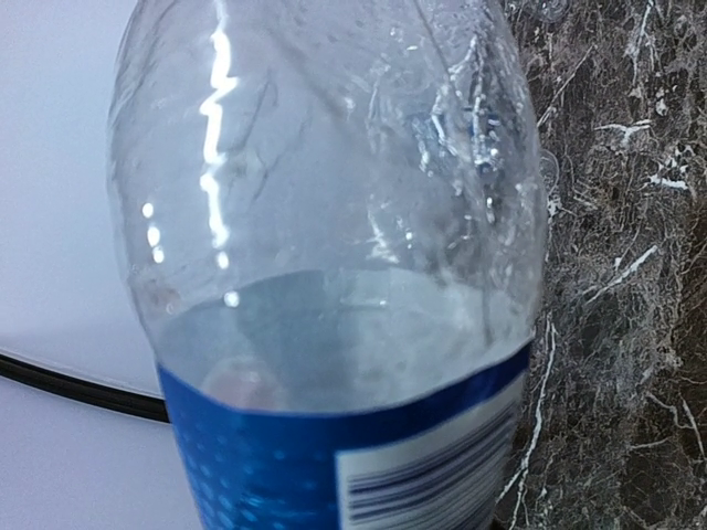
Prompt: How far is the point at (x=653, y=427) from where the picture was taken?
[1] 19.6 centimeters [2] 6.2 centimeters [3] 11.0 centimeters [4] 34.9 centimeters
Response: 1

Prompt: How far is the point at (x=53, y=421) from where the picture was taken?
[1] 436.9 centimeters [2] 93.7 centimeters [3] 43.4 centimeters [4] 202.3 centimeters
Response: 3

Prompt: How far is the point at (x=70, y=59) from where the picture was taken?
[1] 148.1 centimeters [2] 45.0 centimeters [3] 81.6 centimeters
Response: 2

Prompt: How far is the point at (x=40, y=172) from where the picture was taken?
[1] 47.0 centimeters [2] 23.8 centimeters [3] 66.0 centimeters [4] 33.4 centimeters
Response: 1

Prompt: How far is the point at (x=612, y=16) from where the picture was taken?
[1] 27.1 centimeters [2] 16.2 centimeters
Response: 1

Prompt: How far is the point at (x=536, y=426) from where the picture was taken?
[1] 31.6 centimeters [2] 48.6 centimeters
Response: 1

